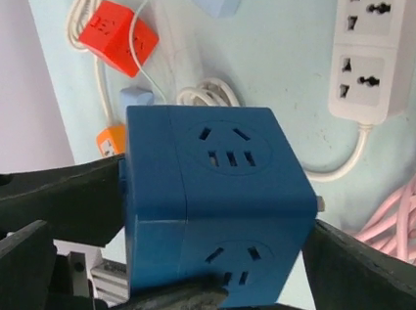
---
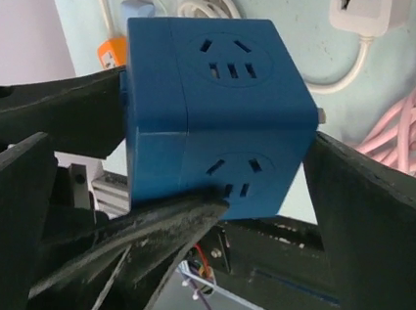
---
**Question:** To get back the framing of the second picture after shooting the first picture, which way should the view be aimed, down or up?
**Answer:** down

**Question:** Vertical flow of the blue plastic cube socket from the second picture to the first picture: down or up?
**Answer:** down

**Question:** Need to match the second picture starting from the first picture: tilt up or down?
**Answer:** down

